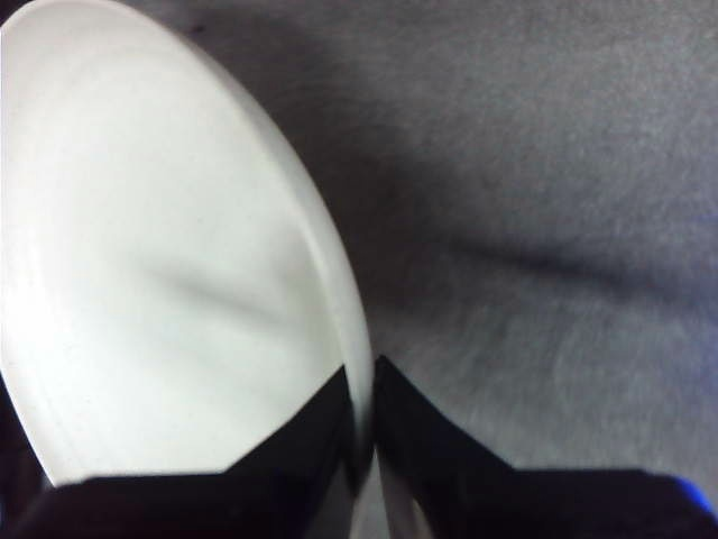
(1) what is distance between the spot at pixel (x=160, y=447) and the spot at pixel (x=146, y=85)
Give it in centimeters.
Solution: 13.0
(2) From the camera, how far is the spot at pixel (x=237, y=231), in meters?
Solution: 0.160
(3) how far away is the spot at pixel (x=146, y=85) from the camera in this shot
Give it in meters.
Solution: 0.151
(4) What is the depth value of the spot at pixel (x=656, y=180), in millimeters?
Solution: 173
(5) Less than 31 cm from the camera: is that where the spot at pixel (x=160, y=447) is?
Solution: yes
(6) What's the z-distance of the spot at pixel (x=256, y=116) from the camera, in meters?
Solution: 0.117
